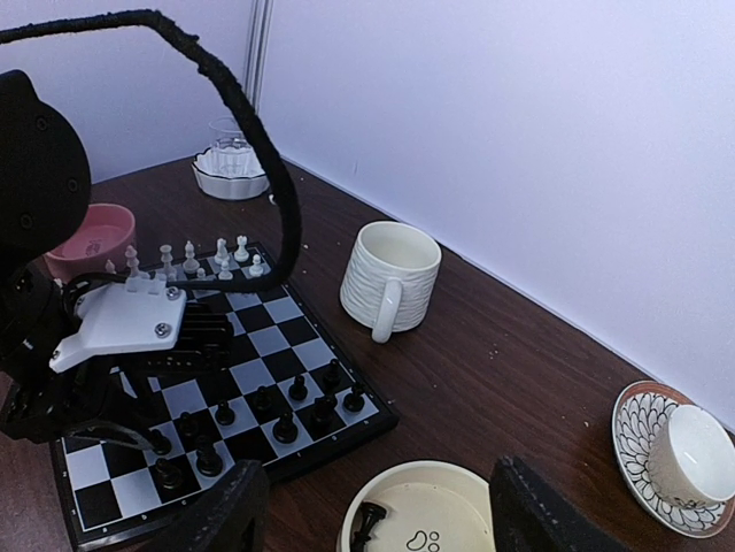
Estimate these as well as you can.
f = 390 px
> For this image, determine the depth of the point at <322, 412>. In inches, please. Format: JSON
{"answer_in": 11.5}
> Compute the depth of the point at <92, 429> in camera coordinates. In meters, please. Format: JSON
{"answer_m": 0.185}
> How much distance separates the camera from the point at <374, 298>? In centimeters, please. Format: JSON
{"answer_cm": 39.3}
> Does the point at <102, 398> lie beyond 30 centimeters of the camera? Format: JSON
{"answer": false}
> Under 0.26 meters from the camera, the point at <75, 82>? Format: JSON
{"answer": false}
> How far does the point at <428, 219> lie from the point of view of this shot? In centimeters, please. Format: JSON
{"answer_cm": 63.0}
